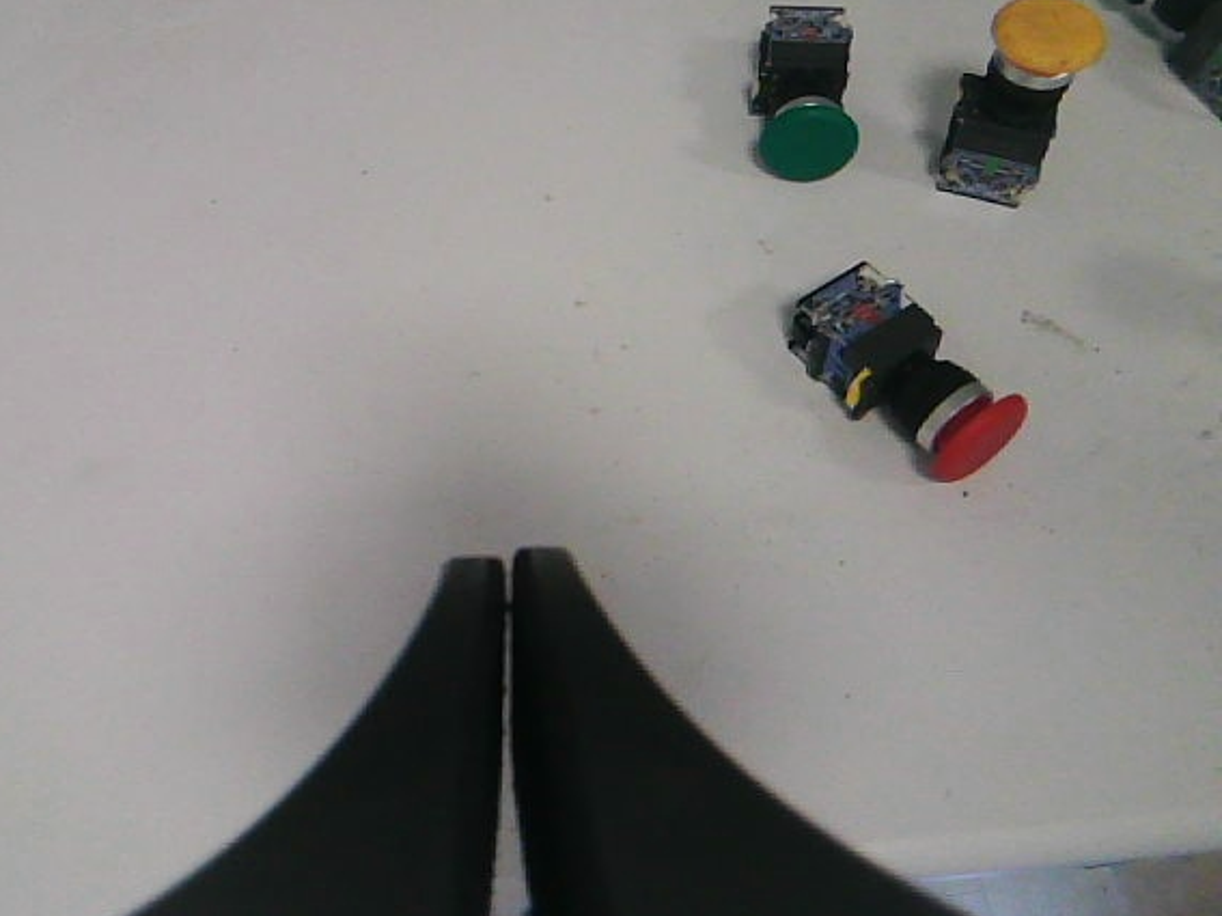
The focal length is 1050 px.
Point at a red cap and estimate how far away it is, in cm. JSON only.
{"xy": [979, 432], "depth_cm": 34.1}
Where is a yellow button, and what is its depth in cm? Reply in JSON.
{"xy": [1052, 37], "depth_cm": 37.9}
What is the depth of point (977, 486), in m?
0.37
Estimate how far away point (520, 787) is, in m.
0.10
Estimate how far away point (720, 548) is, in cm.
35.7
